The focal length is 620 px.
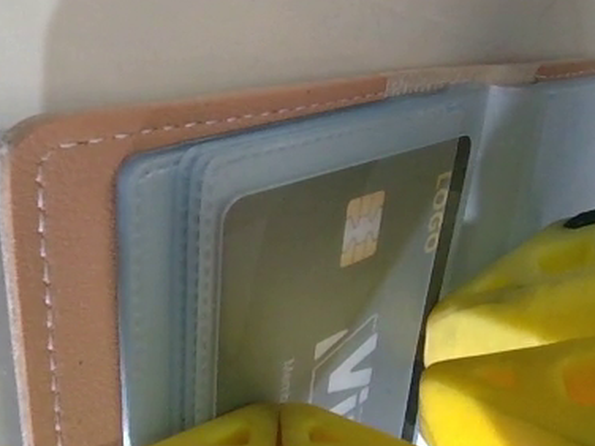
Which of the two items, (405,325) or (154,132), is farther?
(405,325)

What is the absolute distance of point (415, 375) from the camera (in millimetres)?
127

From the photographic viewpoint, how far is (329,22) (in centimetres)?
8.8

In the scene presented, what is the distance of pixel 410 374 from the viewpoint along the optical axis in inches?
4.92

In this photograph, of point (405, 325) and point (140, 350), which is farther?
point (405, 325)

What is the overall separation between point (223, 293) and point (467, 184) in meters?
0.06

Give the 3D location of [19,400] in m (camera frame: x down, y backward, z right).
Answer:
(0.021, -0.074, -0.033)

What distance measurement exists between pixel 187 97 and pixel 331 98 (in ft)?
0.08

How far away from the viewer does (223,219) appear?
7.7 cm

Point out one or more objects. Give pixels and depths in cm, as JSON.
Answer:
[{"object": "black card", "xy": [315, 282], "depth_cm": 9.3}]

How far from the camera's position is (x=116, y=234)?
0.234ft

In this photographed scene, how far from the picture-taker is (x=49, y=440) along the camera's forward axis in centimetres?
7.6

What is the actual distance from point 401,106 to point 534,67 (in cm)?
4.7

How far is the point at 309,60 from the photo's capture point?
8.8 centimetres

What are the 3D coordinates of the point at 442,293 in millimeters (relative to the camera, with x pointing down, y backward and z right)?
(14, -123, 28)

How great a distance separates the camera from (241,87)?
0.267 ft

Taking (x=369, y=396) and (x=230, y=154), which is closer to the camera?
(x=230, y=154)
